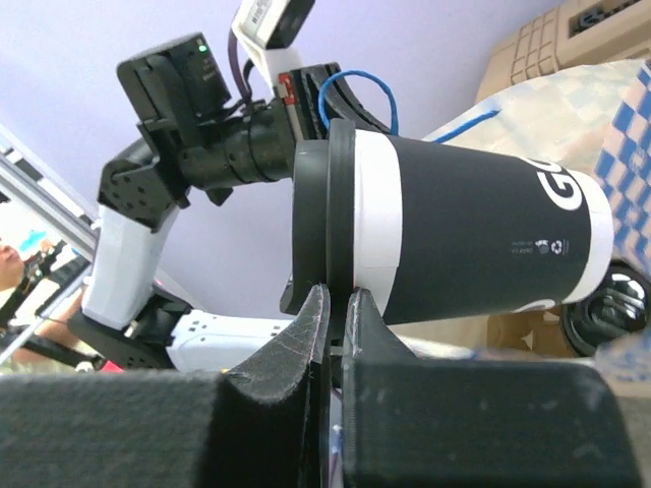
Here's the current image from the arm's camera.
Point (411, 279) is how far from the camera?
14.4 cm.
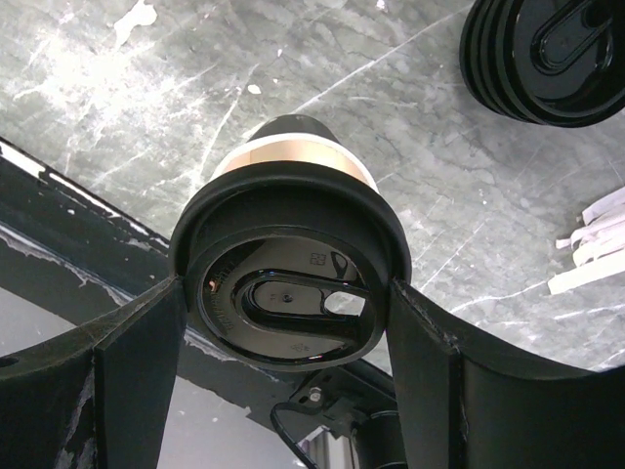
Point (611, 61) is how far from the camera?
24.0 cm.
